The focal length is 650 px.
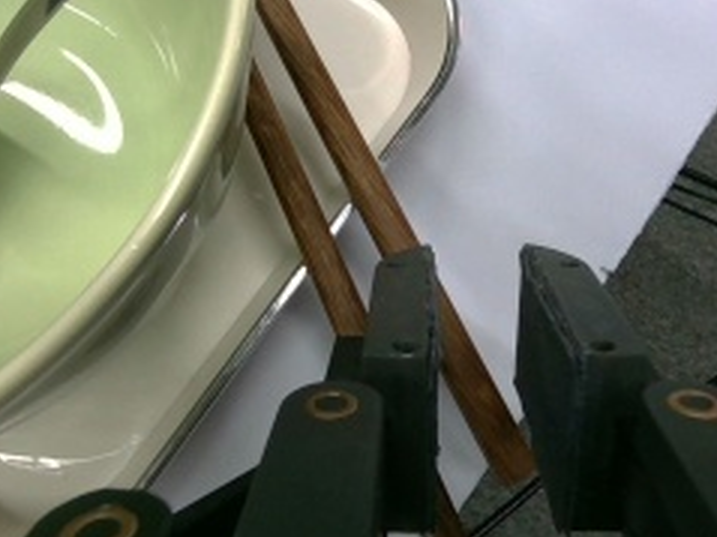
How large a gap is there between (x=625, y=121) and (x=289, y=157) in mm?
84

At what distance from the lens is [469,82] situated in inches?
5.86

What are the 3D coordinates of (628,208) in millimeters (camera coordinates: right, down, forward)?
(62, -14, 143)

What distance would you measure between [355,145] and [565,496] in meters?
0.065

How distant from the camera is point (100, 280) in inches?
2.74

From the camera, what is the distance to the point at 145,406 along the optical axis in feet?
0.428

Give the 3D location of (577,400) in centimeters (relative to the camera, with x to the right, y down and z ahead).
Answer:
(2.5, 1.5, 7.2)

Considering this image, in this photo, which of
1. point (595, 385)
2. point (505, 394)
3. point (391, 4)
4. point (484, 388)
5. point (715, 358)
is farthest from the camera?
point (715, 358)

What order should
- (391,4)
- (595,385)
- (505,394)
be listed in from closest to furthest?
(595,385), (505,394), (391,4)

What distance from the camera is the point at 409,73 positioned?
0.146 meters

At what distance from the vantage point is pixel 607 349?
0.073 metres

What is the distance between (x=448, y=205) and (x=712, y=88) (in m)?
0.073

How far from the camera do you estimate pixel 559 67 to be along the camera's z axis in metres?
0.150

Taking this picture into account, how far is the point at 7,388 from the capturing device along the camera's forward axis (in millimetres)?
67

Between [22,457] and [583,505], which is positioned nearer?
[583,505]

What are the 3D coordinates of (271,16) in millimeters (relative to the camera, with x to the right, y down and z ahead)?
(-16, -47, 121)

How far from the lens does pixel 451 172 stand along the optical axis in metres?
0.144

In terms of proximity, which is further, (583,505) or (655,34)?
(655,34)

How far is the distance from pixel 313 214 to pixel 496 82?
66 mm

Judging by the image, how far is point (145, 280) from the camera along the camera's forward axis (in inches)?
3.00

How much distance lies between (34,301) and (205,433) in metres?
0.040

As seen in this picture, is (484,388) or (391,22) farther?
(391,22)
